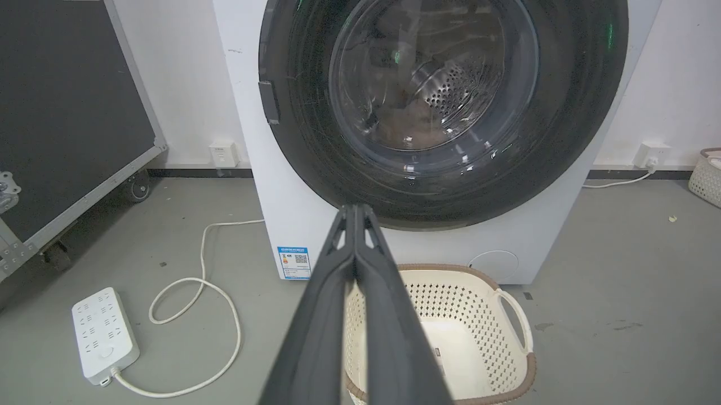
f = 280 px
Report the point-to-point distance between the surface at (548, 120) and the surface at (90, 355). 951 millimeters.
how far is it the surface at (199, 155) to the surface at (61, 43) 543 millimeters.
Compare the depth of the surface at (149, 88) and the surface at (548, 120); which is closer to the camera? The surface at (548, 120).
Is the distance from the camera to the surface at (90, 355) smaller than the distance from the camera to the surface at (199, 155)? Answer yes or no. Yes.
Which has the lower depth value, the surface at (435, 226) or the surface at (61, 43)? The surface at (435, 226).
